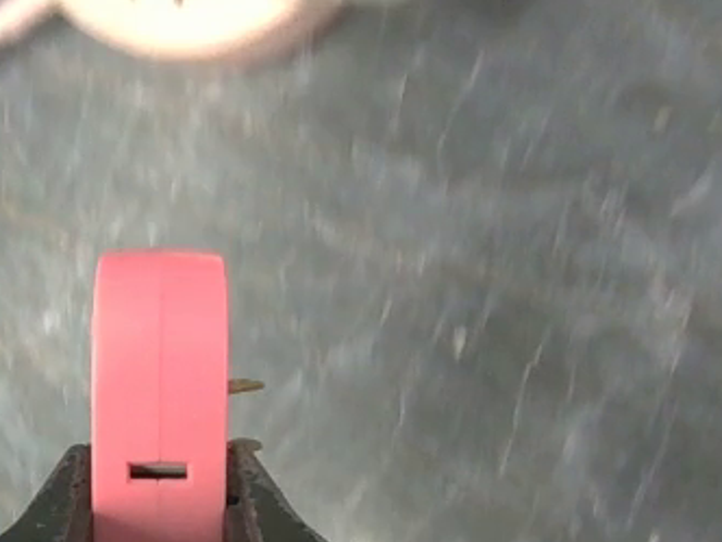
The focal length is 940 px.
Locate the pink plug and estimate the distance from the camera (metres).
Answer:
(159, 342), 0.110 metres

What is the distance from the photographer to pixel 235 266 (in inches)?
10.67

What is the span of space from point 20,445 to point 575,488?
0.536 feet

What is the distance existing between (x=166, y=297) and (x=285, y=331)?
0.16 metres

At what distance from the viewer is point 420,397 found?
268 mm

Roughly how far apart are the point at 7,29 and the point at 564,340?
0.18m

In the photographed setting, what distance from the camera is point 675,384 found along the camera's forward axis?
262mm

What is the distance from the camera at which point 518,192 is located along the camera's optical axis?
26.4 cm

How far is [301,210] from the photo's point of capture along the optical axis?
0.882 feet

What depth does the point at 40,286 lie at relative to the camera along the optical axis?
0.28 m

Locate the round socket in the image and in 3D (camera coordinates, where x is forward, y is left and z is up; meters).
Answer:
(192, 27), at (0.239, 0.043, 0.061)

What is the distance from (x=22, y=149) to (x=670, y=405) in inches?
7.69

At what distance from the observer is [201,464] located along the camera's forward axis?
0.11 m

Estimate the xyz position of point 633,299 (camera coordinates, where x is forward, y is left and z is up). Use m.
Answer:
(0.262, -0.069, -0.008)

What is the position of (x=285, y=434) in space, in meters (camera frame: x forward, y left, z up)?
(0.272, 0.022, -0.047)

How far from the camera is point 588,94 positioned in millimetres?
261
